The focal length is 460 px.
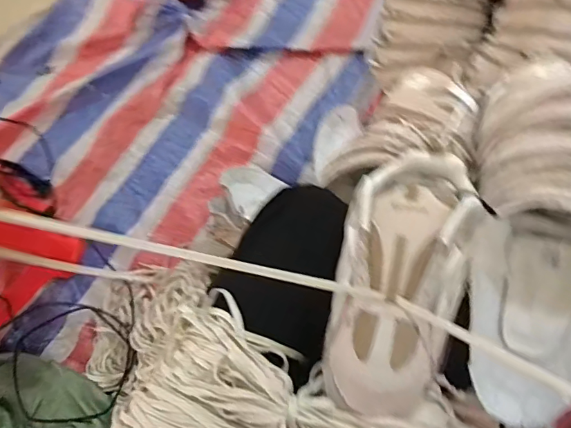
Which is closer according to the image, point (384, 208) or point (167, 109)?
point (384, 208)

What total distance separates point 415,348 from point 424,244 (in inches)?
3.78

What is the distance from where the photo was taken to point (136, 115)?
0.936m

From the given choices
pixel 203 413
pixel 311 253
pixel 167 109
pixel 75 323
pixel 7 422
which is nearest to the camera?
pixel 203 413

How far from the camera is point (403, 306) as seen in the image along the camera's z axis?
41.7 centimetres

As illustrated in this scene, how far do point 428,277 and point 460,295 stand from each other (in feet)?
0.220

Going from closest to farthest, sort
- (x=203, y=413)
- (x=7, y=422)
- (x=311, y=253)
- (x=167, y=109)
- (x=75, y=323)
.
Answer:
(x=203, y=413)
(x=311, y=253)
(x=7, y=422)
(x=75, y=323)
(x=167, y=109)

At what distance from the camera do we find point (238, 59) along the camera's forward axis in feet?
3.194

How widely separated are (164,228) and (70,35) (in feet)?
1.618

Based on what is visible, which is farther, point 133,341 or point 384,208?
point 133,341

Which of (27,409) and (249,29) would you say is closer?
(27,409)

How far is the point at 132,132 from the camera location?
93.0 cm

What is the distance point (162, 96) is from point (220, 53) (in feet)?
0.499

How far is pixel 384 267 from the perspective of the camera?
42.5 cm

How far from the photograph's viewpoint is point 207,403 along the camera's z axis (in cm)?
41.6

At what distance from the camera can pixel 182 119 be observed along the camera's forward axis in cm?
95.1

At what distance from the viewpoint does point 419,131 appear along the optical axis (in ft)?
1.796

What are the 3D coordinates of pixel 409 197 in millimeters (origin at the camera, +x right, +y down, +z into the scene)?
(120, -16, 444)

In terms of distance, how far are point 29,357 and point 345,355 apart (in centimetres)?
60.3

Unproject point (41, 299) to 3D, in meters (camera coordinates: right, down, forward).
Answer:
(-0.432, 0.153, 0.817)

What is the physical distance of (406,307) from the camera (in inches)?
16.43

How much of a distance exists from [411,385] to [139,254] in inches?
23.16

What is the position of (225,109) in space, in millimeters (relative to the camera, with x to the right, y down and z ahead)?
(-117, -204, 911)
